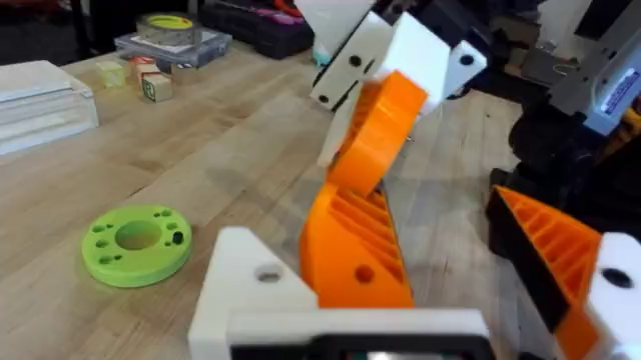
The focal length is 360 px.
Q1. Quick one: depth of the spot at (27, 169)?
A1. 0.393 metres

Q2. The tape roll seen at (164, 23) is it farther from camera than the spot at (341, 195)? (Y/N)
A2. Y

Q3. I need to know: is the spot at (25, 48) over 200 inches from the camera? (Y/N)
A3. N

